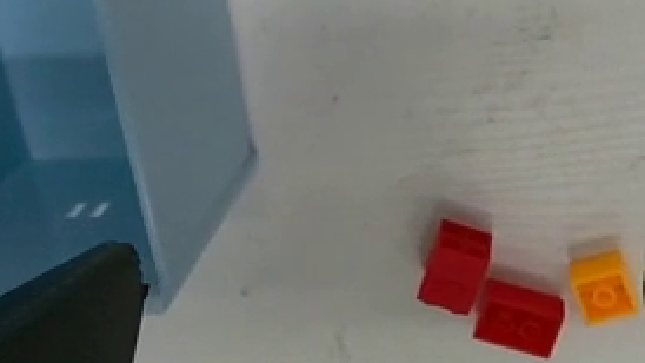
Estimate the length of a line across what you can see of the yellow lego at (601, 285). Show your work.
True size ≈ 1.9 cm
Opposite edges: (593, 255), (610, 319)
Size in pixels = √((610 − 593)² + (319 − 255)²) = 66 px
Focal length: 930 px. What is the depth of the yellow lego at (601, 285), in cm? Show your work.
Distance from the camera = focal length × true size ÷ size in pixels = 930 × 1.9 ÷ 66 = 26.8 cm
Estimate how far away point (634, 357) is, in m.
0.285
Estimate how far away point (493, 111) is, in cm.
25.9
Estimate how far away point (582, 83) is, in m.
0.252
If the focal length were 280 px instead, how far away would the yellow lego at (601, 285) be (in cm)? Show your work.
Distance from the camera = focal length × true size ÷ size in pixels = 280 × 1.9 ÷ 66 = 8.1 cm
